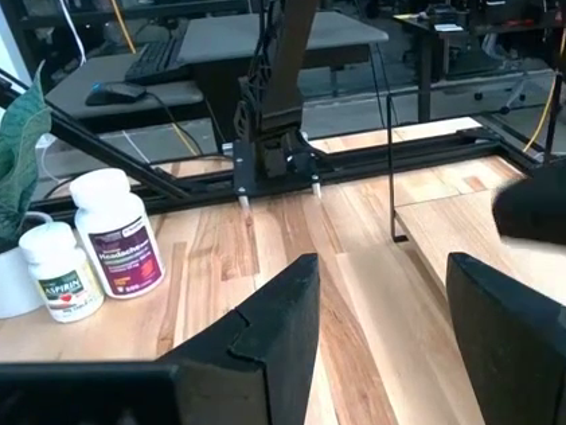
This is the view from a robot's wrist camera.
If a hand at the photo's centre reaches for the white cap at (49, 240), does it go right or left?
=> left
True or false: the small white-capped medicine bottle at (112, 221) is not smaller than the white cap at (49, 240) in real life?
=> true
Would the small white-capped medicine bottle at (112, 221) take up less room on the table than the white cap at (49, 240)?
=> no
